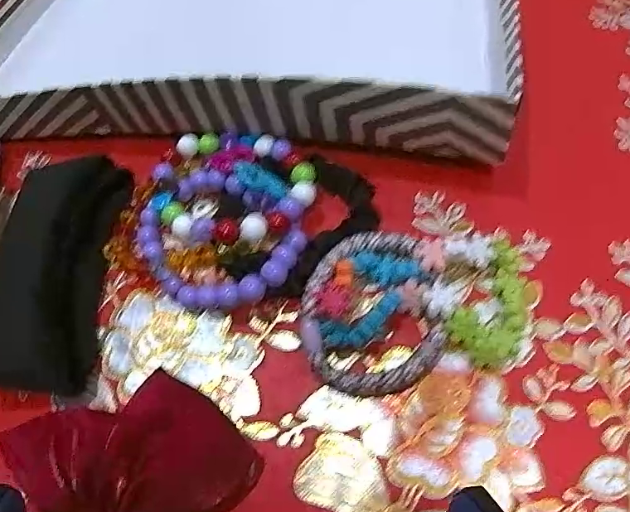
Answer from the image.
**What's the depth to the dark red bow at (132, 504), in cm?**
13.9 centimeters.

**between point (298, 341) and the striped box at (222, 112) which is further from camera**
The striped box at (222, 112).

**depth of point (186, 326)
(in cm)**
19.0 centimeters.

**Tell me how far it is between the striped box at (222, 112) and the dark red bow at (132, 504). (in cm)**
15.8 centimeters.

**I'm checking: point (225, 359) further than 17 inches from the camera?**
Nope.

